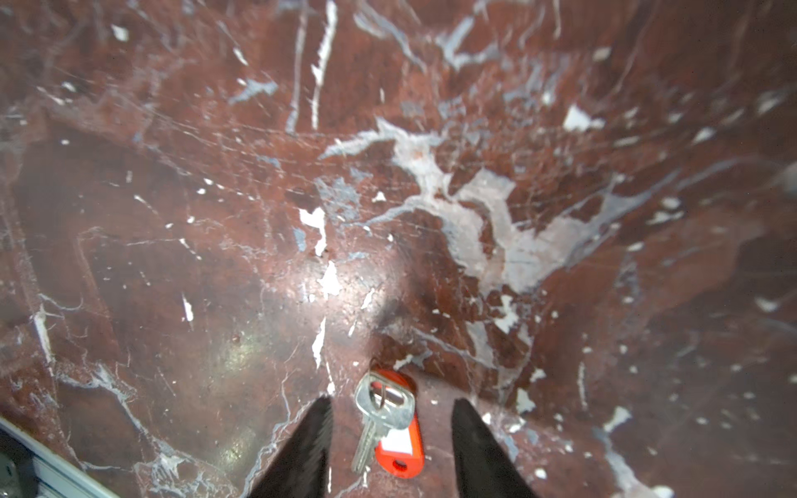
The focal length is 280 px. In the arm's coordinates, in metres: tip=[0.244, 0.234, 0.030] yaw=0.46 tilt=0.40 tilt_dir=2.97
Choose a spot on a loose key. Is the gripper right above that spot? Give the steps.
Loose key: pixel (382, 410)
Where the gripper would land: (399, 377)
Gap right in the image ≈ -0.006 m
Gap up in the image ≈ -0.015 m
Image right, in the arm's axes = (cos(yaw), sin(yaw)) = (cos(0.46), sin(0.46)) = (0.896, 0.444)
Image up, in the arm's axes = (-sin(yaw), cos(yaw)) = (-0.444, 0.896)
Move = gap right · image right + gap up · image up = -0.006 · (0.896, 0.444) + (-0.015) · (-0.444, 0.896) = (0.001, -0.016) m
Goal = tip + move = (0.244, 0.234) + (0.001, -0.016) = (0.245, 0.218) m
Distance to move = √(0.001² + (-0.016)²) = 0.016 m
Lined up (within 0.02 m)? 0.016 < 0.02, so yes
